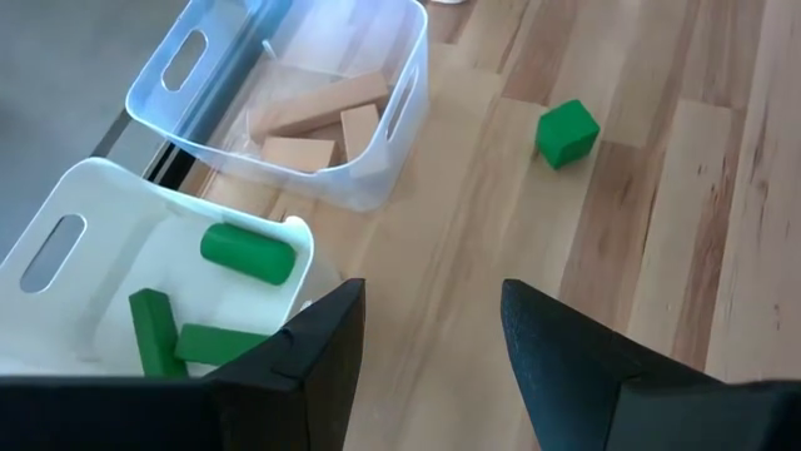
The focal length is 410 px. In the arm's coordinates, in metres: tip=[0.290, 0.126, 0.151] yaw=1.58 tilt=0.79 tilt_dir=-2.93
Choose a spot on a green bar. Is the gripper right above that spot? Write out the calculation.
Green bar: at (152, 312)
Spot straight below the gripper: (470, 363)
Error right in the picture ~ -0.219 m
Error up in the picture ~ 0.035 m
Picture right, in the arm's axes = (cos(yaw), sin(yaw)) = (cos(1.58), sin(1.58)) = (-0.009, 1.000)
Picture up, in the arm's axes = (-sin(yaw), cos(yaw)) = (-1.000, -0.009)
Move = error right * picture right + error up * picture up = -0.219 * (-0.009, 1.000) + 0.035 * (-1.000, -0.009) = (-0.033, -0.219) m
Goal = tip + move = (0.290, 0.126) + (-0.033, -0.219) = (0.257, -0.093) m
Distance to move = sqrt((-0.033)**2 + (-0.219)**2) = 0.221 m
Lined up (within 0.02 m)? 0.221 >= 0.02, so no
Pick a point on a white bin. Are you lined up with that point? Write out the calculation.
White bin: at (68, 336)
Spot straight below the gripper: (470, 363)
Error right in the picture ~ -0.289 m
Error up in the picture ~ 0.021 m
Picture right, in the arm's axes = (cos(yaw), sin(yaw)) = (cos(1.58), sin(1.58)) = (-0.009, 1.000)
Picture up, in the arm's axes = (-sin(yaw), cos(yaw)) = (-1.000, -0.009)
Move = error right * picture right + error up * picture up = -0.289 * (-0.009, 1.000) + 0.021 * (-1.000, -0.009) = (-0.018, -0.289) m
Goal = tip + move = (0.290, 0.126) + (-0.018, -0.289) = (0.272, -0.163) m
Distance to move = sqrt((-0.018)**2 + (-0.289)**2) = 0.290 m
Lined up (within 0.02 m)? 0.290 >= 0.02, so no
